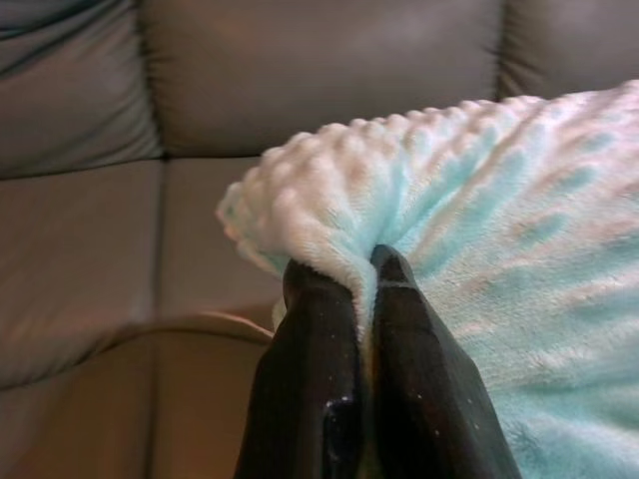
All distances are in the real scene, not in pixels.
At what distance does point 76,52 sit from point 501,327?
2.164 feet

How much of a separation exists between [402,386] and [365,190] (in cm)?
5.4

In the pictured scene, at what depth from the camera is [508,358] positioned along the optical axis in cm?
8.8

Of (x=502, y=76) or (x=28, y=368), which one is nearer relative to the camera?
(x=28, y=368)

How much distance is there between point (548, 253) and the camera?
0.104 metres

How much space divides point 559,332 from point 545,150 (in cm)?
6.7

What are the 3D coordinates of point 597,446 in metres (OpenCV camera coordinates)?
(0.055, 0.042, 0.082)

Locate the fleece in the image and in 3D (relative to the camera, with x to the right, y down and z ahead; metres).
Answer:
(479,240), at (0.041, 0.001, 0.108)

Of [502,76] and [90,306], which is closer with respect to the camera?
[90,306]

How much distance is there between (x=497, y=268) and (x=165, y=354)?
1.324 feet

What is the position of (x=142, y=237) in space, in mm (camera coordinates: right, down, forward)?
(-235, -3, 526)

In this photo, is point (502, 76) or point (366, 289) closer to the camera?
point (366, 289)

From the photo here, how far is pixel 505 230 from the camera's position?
0.110 meters

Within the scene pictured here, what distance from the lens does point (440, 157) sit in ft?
0.416

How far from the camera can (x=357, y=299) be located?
73 mm

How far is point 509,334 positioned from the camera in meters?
0.092

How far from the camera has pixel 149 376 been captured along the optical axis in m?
0.410

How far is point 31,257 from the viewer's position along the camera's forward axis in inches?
19.11
